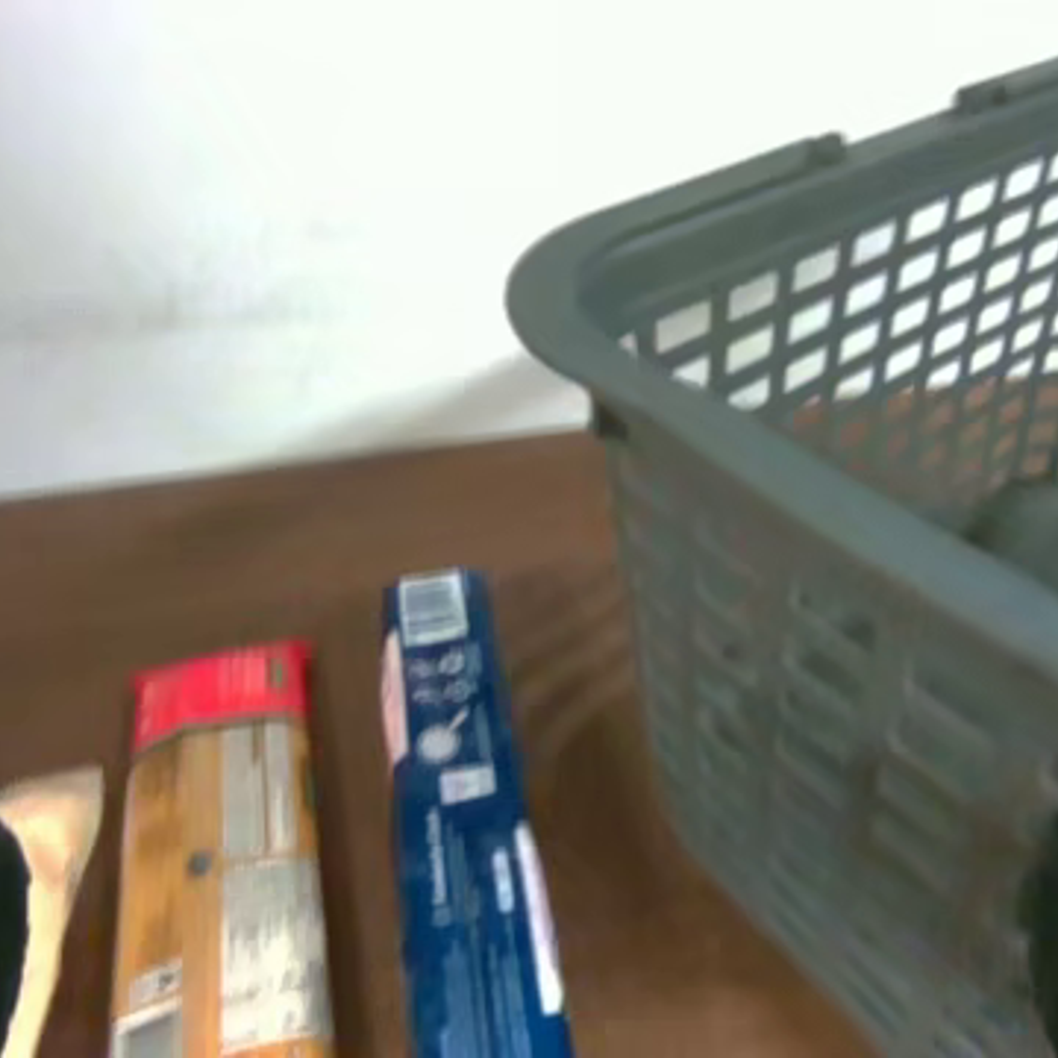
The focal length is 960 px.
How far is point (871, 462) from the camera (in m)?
0.526
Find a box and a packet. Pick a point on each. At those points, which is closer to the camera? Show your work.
Box: pixel (471, 824), depth ~ 38.1 cm
Packet: pixel (221, 853), depth ~ 42.3 cm
Depths: 38.1 < 42.3
Closer: box
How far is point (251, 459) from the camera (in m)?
0.700
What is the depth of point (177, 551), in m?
0.633
